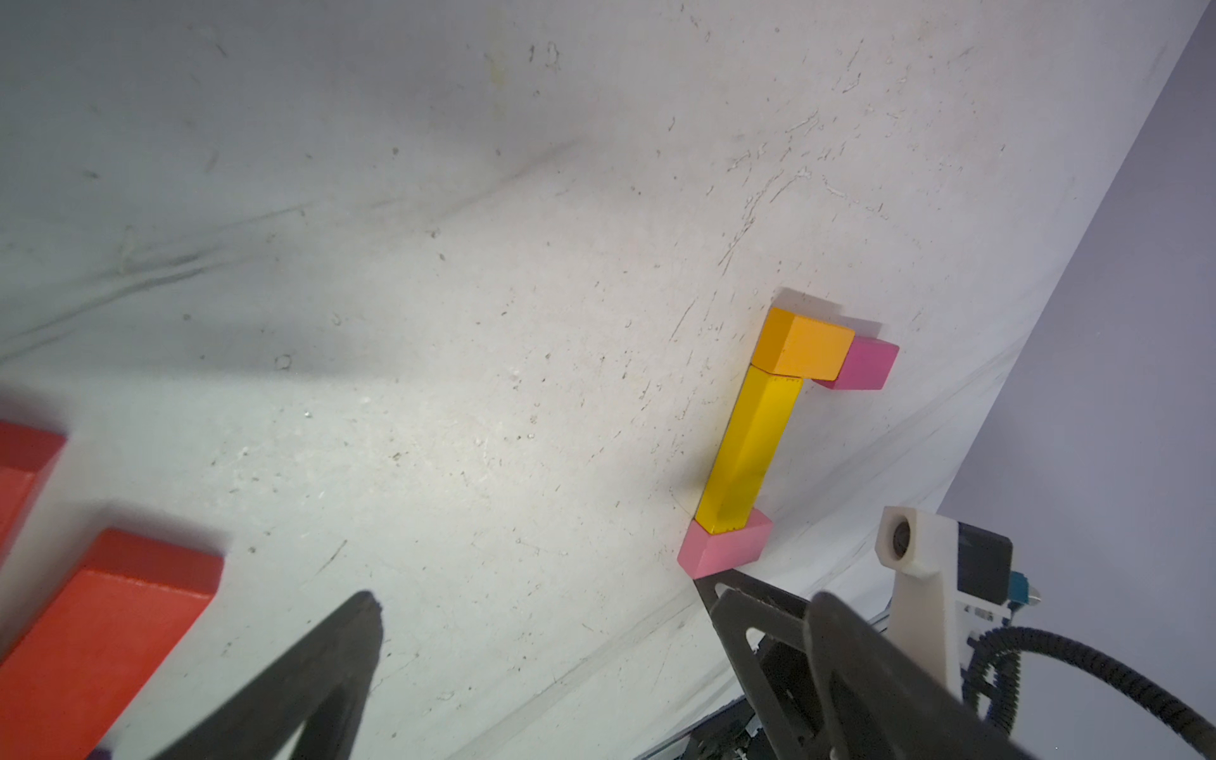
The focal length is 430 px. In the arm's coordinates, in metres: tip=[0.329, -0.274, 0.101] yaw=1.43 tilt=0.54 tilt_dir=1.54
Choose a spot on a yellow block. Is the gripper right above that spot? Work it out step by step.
Yellow block: pixel (770, 391)
Going straight down, the gripper lands at: (486, 439)
Gap right in the image ≈ 0.140 m
Gap up in the image ≈ -0.010 m, ignoring height (the point only appears above the landing spot because of the viewpoint)
Image right, in the arm's axes = (cos(yaw), sin(yaw)) = (cos(1.43), sin(1.43)) = (0.140, 0.990)
Image up, in the arm's axes = (-sin(yaw), cos(yaw)) = (-0.990, 0.140)
Move = gap right × image right + gap up × image up = 0.140 × (0.140, 0.990) + (-0.010) × (-0.990, 0.140) = (0.030, 0.137) m
Target = tip + move = (0.329, -0.274) + (0.030, 0.137) = (0.359, -0.137) m
Length of the move = √(0.030² + 0.137²) = 0.140 m
Lined up (within 0.02 m)? 0.140 ≥ 0.02, so no
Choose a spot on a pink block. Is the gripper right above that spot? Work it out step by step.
Pink block: pixel (719, 552)
Going straight down, the gripper lands at: (486, 439)
Gap right in the image ≈ 0.122 m
Gap up in the image ≈ -0.105 m
Image right, in the arm's axes = (cos(yaw), sin(yaw)) = (cos(1.43), sin(1.43)) = (0.140, 0.990)
Image up, in the arm's axes = (-sin(yaw), cos(yaw)) = (-0.990, 0.140)
Move = gap right × image right + gap up × image up = 0.122 × (0.140, 0.990) + (-0.105) × (-0.990, 0.140) = (0.121, 0.106) m
Target = tip + move = (0.329, -0.274) + (0.121, 0.106) = (0.450, -0.168) m
Length of the move = √(0.121² + 0.106²) = 0.161 m
Lined up (within 0.02 m)? 0.161 ≥ 0.02, so no
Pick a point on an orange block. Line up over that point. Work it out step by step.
Orange block: pixel (137, 592)
Going straight down, the gripper lands at: (486, 439)
Gap right in the image ≈ -0.095 m
Gap up in the image ≈ -0.005 m
Image right, in the arm's axes = (cos(yaw), sin(yaw)) = (cos(1.43), sin(1.43)) = (0.140, 0.990)
Image up, in the arm's axes = (-sin(yaw), cos(yaw)) = (-0.990, 0.140)
Move = gap right × image right + gap up × image up = -0.095 × (0.140, 0.990) + (-0.005) × (-0.990, 0.140) = (-0.008, -0.095) m
Target = tip + move = (0.329, -0.274) + (-0.008, -0.095) = (0.321, -0.369) m
Length of the move = √((-0.008)² + (-0.095)²) = 0.095 m
Lined up before moving (within 0.02 m)? 0.095 ≥ 0.02, so no
